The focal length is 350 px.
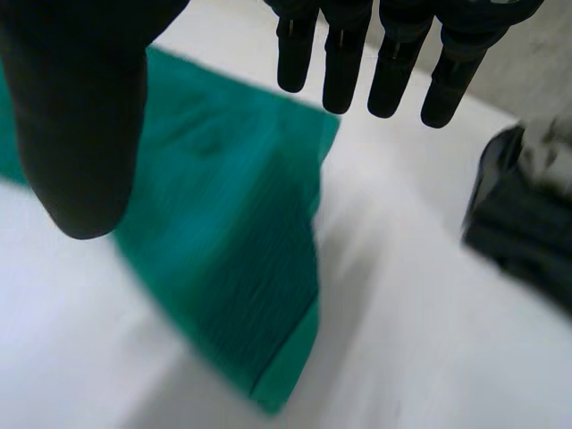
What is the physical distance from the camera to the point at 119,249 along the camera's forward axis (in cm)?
20.3

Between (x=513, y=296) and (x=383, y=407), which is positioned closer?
(x=383, y=407)

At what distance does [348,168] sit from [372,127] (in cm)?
10.2

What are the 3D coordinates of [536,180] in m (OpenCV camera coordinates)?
(0.195, -0.024, 0.268)

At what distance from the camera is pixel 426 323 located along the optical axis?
0.757 feet

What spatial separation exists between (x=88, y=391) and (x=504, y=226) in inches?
11.72

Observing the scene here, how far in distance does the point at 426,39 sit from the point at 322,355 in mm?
607

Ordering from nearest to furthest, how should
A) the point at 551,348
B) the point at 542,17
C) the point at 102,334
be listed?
the point at 102,334 < the point at 551,348 < the point at 542,17

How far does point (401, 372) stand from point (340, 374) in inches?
1.52

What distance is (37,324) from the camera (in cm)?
16.4

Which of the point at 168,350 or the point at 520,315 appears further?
the point at 520,315

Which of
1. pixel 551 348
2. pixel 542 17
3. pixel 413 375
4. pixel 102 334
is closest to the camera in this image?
pixel 102 334

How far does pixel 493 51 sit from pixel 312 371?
61.6 centimetres

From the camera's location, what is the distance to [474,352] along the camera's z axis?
225 millimetres

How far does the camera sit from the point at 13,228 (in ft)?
0.635

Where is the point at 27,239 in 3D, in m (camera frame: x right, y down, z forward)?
(-0.140, 0.015, 0.192)

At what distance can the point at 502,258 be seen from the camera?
0.280 metres

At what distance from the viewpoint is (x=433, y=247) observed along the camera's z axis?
28.6cm

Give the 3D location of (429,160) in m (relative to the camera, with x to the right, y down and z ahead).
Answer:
(0.163, -0.057, 0.391)

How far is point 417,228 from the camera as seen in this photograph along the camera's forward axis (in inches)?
11.72

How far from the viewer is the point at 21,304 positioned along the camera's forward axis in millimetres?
168

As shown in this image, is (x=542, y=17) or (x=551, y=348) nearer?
(x=551, y=348)

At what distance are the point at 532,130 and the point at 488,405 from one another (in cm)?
28.7
